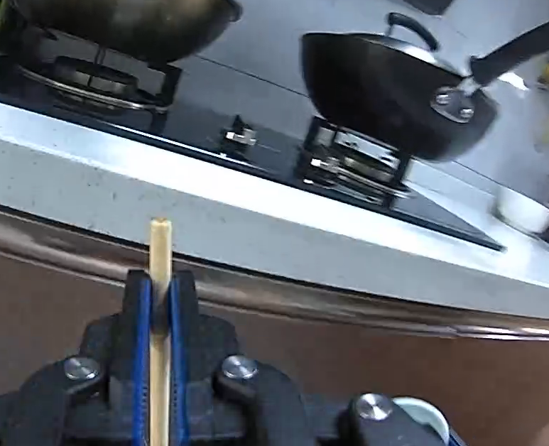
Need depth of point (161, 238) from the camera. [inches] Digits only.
5.2
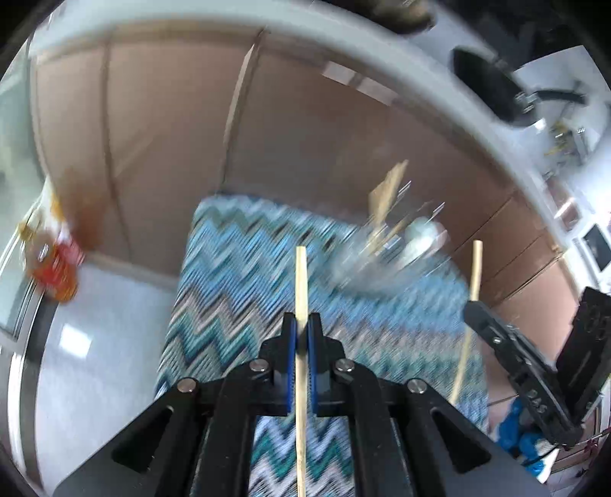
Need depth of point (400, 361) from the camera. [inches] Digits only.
12.8
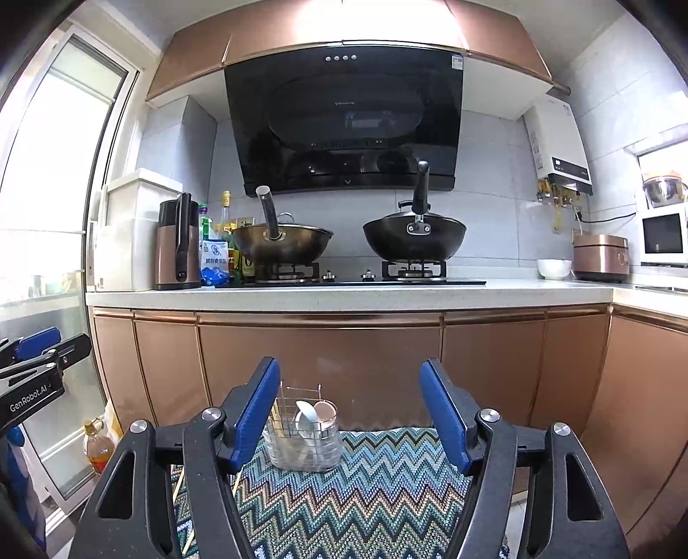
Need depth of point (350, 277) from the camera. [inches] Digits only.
44.2
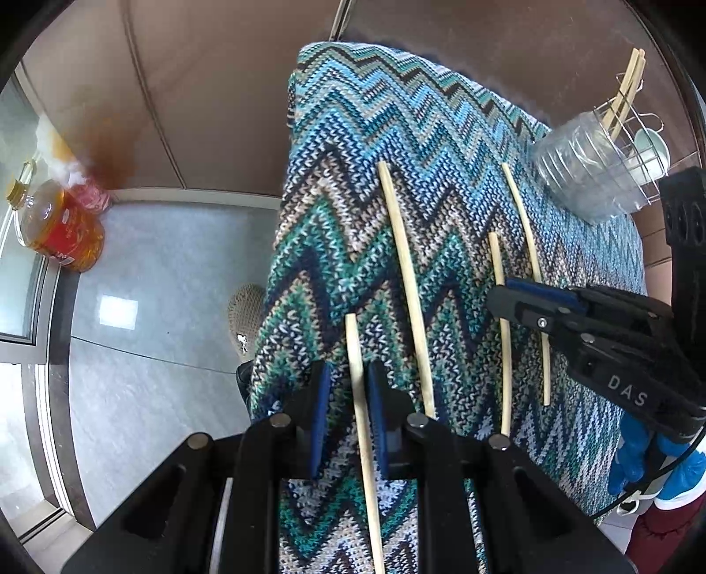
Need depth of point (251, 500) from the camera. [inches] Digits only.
1.8
